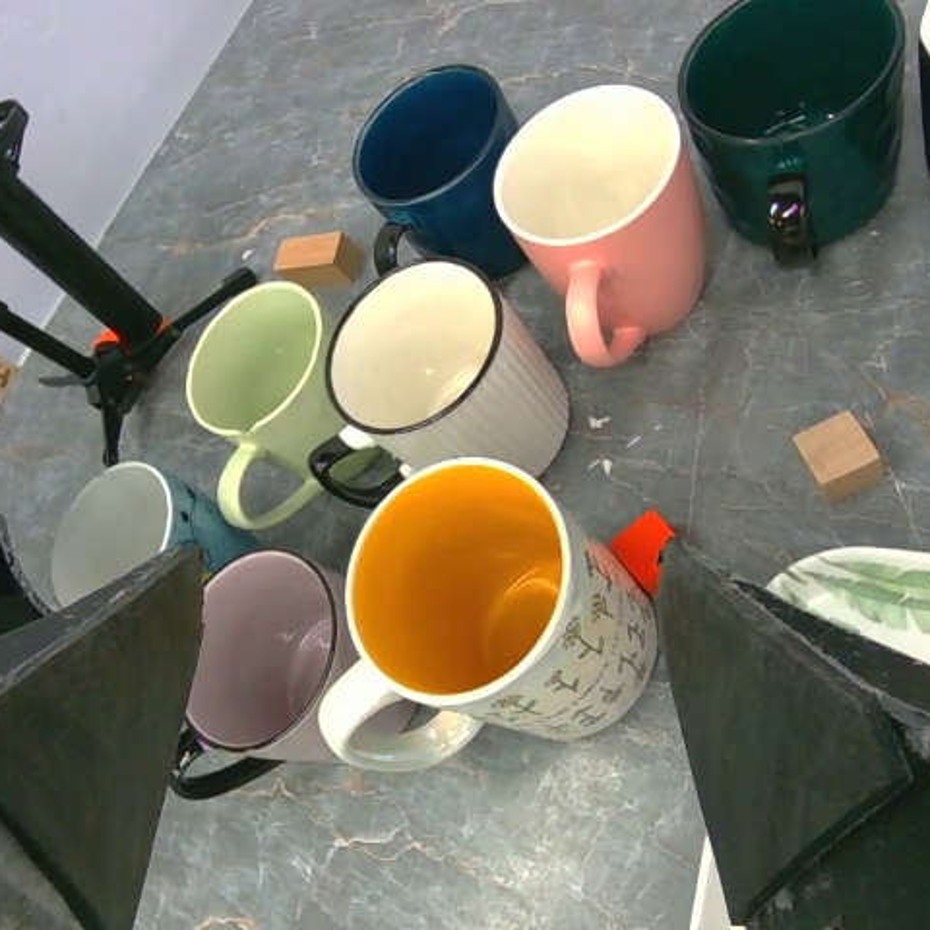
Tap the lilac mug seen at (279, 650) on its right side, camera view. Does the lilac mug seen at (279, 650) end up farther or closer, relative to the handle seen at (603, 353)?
farther
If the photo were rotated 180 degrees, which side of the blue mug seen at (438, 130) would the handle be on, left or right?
left
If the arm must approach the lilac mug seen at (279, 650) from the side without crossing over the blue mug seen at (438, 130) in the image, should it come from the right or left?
left
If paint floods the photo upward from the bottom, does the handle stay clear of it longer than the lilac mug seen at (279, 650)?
yes
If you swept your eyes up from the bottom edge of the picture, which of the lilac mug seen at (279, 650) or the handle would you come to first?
the lilac mug
